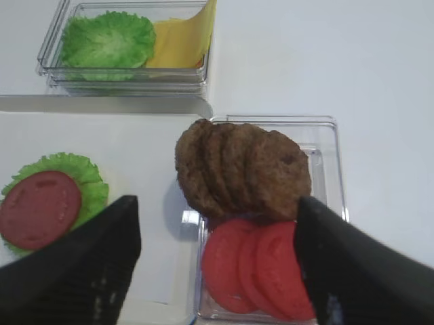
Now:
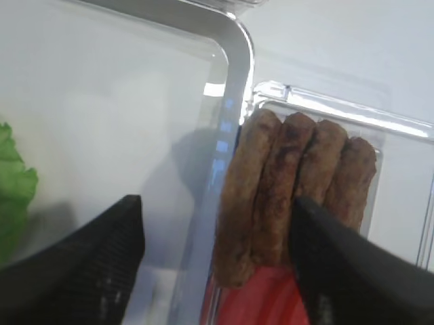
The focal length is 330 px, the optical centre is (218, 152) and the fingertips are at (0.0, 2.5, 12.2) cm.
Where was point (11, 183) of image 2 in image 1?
[97, 192]
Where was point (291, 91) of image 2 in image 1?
[231, 117]
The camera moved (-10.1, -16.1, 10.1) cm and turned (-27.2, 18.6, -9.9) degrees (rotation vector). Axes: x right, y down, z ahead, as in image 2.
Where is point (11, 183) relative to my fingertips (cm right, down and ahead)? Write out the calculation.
Same point in image 1: (97, 192)
Lens distortion: small
Corrected for the turn = (97, 192) rotated by (27.2, -18.6, 9.9) degrees = (-57, -21)
Shift in y = -21 - 183 = -204 px
Pixels from centre = -21 - 152 = -173 px
Depth = (focal length * move down - pixels from centre * move ahead) / shift = (330 * (-16.1) - (-173) * 10.1) / (-204) = (-5313 - (-1747.3)) / (-204) = -3565.7 / (-204) = 17.5 cm
Right of the camera ≈ -10.8 cm
Down from the camera ≈ 1.7 cm
Offset = (right, down, depth) - fingertips = (-10.8, 1.7, 17.5) - (0.0, 2.5, 12.2) = (-10.8, -0.8, 5.3) cm
Between the fingers? no
